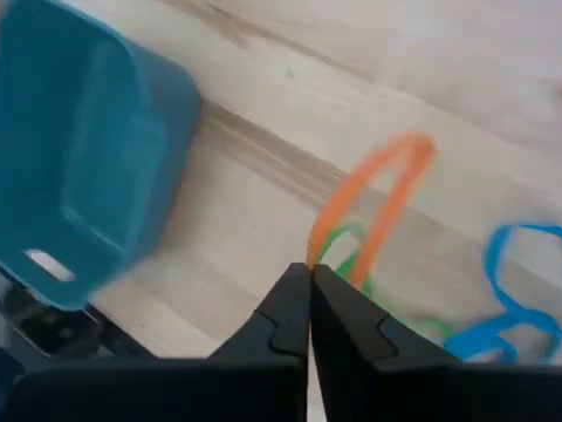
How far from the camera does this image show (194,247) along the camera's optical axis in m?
0.244

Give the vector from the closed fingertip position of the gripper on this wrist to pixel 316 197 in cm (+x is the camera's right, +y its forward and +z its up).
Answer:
(1.0, 9.7, 2.6)

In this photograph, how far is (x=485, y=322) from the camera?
0.186 meters

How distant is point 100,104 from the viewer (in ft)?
0.808

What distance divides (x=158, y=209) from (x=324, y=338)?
0.545 ft

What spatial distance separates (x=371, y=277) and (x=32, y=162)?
0.223 meters

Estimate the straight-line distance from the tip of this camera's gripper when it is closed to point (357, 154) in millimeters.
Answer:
102

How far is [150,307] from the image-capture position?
0.882ft

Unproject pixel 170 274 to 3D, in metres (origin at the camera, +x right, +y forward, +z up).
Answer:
(-0.075, 0.256, -0.043)

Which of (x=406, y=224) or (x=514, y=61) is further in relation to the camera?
(x=406, y=224)

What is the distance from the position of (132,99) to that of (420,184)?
0.180m

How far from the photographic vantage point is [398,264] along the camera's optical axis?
0.197m

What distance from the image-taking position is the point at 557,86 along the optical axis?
0.158 m

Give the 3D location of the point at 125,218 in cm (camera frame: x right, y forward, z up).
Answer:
(-10.7, 25.8, -0.5)

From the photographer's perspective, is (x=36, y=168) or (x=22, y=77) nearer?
(x=22, y=77)

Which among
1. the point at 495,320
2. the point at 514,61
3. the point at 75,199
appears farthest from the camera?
the point at 75,199

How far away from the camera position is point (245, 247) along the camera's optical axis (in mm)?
230

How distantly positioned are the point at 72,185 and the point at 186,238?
0.319 ft

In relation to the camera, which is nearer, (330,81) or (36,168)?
(330,81)

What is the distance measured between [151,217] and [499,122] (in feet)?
0.606

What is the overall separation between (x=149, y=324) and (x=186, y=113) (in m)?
0.158

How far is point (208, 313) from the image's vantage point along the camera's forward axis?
0.820 ft

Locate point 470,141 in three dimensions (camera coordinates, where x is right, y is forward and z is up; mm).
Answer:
(87, 174, 32)

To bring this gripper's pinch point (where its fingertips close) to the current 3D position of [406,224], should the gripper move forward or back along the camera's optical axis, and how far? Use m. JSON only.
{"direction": "forward", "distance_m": 0.083}

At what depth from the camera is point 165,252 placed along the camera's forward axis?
0.254 meters

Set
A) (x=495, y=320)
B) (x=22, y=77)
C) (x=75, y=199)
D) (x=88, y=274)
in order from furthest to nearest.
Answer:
1. (x=75, y=199)
2. (x=88, y=274)
3. (x=22, y=77)
4. (x=495, y=320)

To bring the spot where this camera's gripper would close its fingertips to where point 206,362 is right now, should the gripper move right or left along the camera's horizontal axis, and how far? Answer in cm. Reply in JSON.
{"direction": "left", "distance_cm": 1.6}
